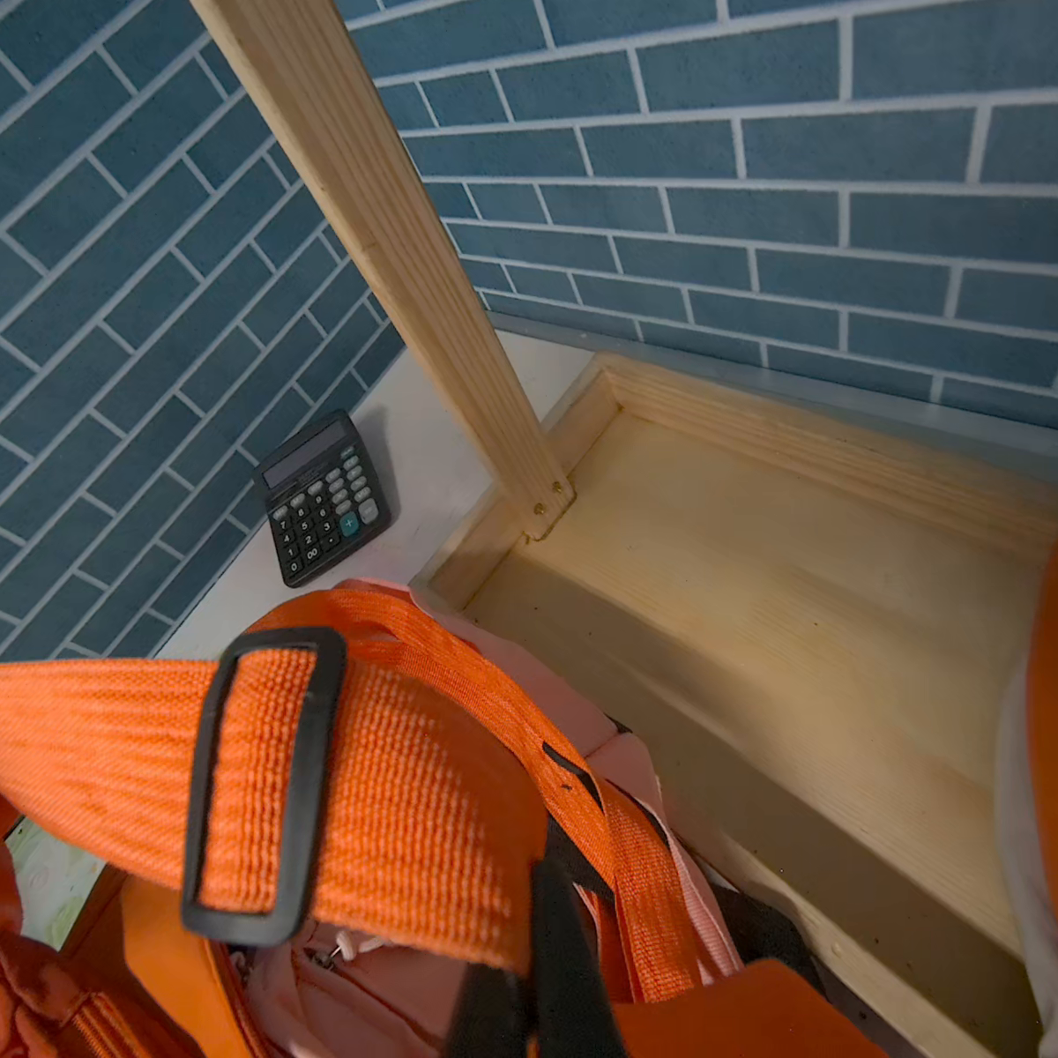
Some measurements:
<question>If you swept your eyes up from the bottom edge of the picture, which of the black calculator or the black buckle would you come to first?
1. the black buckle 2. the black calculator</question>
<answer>1</answer>
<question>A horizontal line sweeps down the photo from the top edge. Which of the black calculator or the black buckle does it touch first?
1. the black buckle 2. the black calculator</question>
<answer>2</answer>
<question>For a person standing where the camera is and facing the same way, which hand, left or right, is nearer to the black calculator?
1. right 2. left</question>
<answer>2</answer>
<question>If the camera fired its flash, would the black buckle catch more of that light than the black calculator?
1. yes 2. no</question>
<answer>1</answer>
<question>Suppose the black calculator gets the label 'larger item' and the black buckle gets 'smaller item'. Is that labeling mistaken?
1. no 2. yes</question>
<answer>1</answer>
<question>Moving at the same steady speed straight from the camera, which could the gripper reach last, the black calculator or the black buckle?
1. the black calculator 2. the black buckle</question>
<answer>1</answer>
